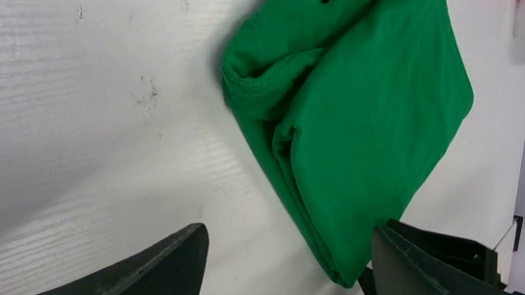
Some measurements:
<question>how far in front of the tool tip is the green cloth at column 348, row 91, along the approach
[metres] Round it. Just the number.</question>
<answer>0.14</answer>
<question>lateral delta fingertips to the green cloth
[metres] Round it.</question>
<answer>0.04 right</answer>
